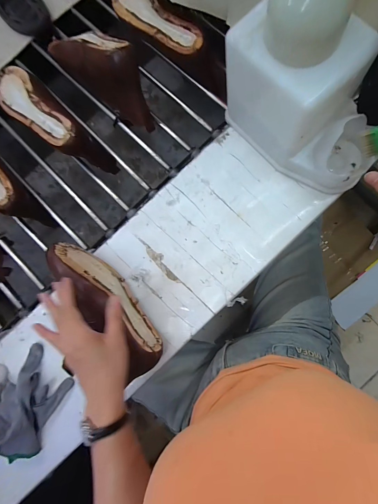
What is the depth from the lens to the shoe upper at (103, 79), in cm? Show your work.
Edges: (53, 41), (154, 129)
Real span across the line of sight ≈ 25.4 cm
Span in the image = √((154 − 53)² + (129 − 41)²) = 134 px
Focal length ≈ 240 px
Depth = focal length × real span ÷ span in the image = 240 × 25.4 ÷ 134 = 45.5 cm
